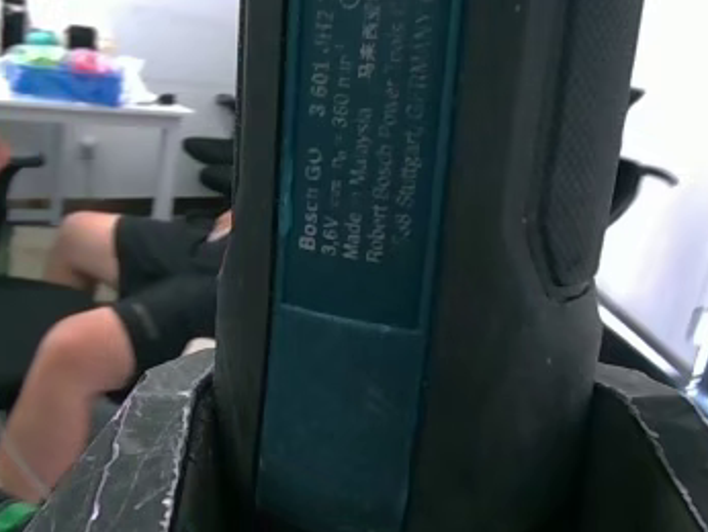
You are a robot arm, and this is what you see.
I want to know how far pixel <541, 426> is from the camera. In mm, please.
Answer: It's roughly 72 millimeters from the lens.
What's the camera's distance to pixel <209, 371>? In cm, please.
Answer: Its depth is about 8.5 centimeters.
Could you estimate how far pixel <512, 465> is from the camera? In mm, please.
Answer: It's 71 millimeters away.
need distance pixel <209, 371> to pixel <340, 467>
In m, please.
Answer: approx 0.022 meters
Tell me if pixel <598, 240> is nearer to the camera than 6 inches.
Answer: yes
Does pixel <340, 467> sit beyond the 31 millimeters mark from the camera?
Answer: yes
